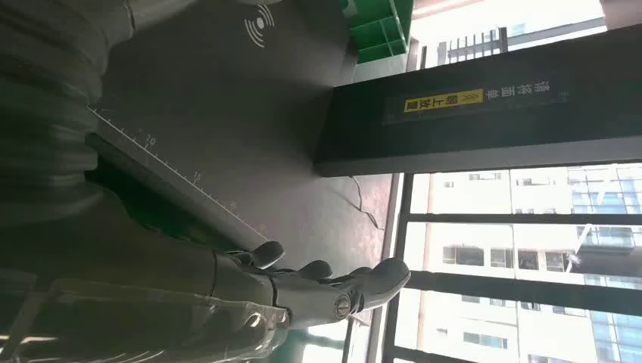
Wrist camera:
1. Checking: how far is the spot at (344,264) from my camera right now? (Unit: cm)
55.6 centimetres.
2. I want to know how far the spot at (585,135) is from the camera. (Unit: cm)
30.3 centimetres.
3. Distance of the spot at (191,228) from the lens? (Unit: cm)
28.8 centimetres.
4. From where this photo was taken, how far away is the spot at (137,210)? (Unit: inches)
10.1 inches.
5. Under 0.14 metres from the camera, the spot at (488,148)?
No.
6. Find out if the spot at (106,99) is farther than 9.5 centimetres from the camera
Yes.
